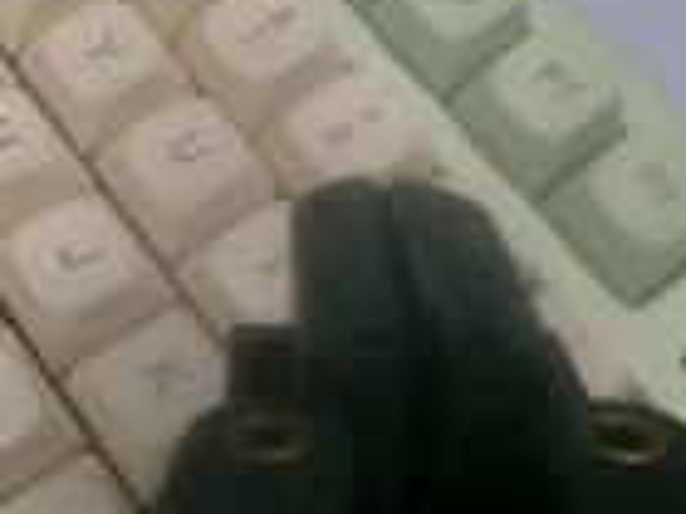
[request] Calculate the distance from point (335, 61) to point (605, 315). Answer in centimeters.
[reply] Roughly 4.8 centimeters.
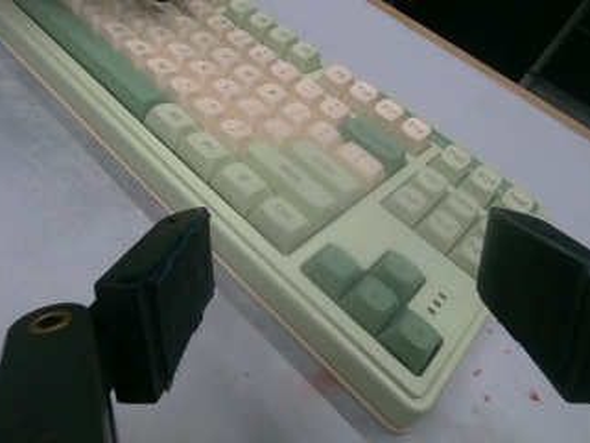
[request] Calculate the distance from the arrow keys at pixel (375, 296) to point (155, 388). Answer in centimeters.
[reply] Roughly 9.2 centimeters.
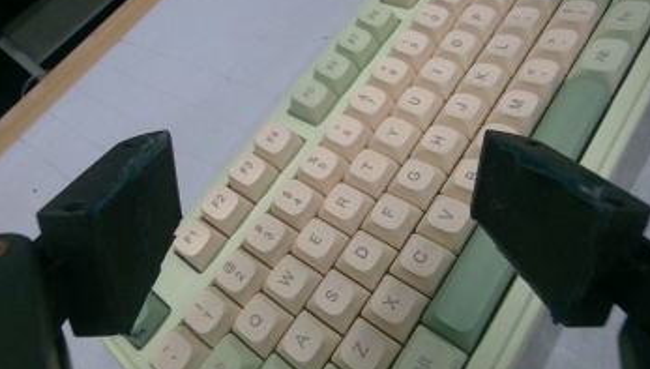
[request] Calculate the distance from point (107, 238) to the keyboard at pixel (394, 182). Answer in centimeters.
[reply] Roughly 11.6 centimeters.
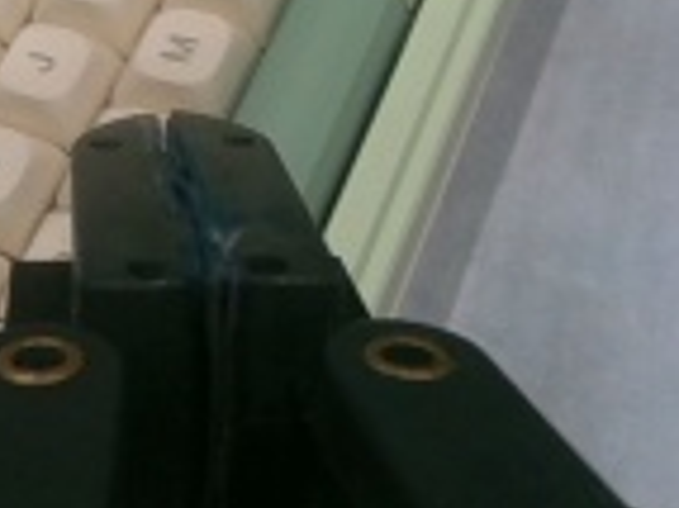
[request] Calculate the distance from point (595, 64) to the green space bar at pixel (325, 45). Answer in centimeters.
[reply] Roughly 5.5 centimeters.
